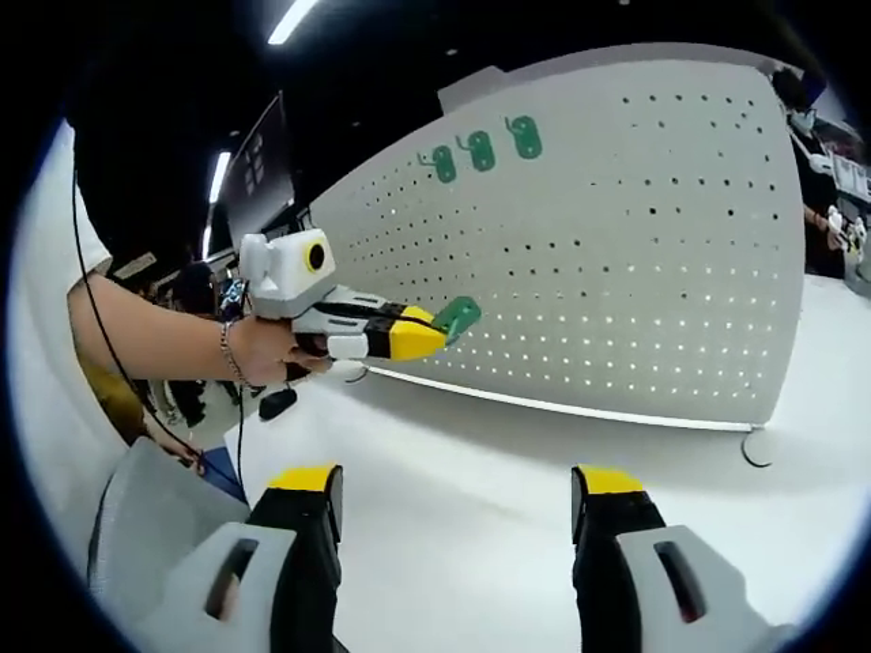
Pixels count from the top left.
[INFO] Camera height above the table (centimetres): 24.4
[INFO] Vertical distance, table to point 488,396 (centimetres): 0.0
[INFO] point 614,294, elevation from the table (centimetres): 15.5
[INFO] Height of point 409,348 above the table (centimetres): 16.1
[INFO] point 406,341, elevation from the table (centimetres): 16.8
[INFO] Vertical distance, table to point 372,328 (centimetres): 18.5
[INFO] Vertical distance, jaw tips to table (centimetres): 14.5
